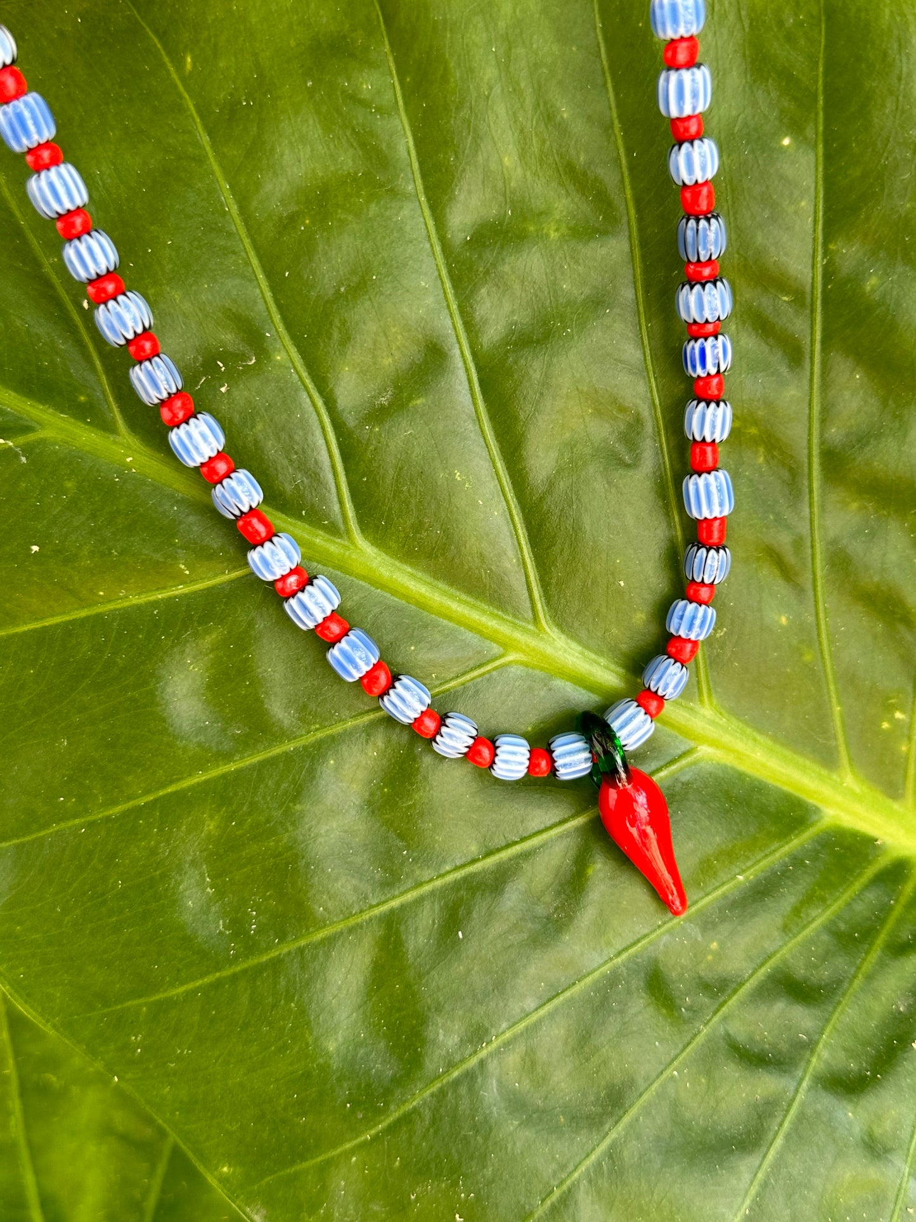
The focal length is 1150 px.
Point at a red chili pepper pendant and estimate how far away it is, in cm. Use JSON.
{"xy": [644, 834], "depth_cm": 14.7}
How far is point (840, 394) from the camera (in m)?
0.150
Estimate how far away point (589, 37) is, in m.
0.142
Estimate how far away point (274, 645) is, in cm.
14.8
